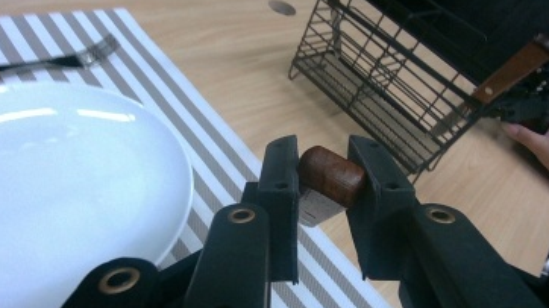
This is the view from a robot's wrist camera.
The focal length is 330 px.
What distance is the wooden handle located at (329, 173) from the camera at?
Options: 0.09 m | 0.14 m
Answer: 0.09 m
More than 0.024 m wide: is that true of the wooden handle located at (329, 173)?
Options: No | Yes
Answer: No
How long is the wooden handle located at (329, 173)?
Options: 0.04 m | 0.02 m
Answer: 0.02 m
